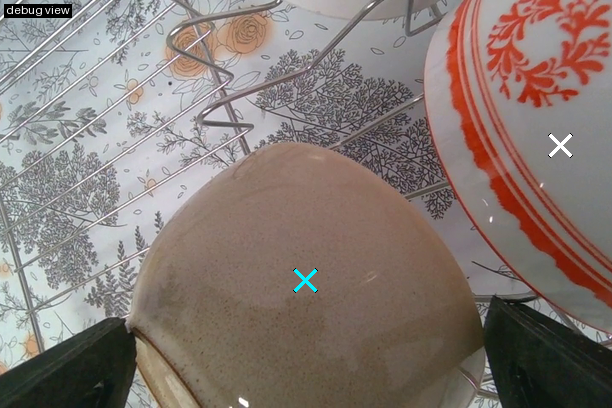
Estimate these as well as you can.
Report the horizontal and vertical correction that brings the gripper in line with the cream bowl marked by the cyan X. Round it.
0cm to the left, then 2cm up
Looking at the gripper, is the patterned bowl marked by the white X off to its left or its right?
right
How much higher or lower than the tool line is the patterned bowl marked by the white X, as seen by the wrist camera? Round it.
5cm up
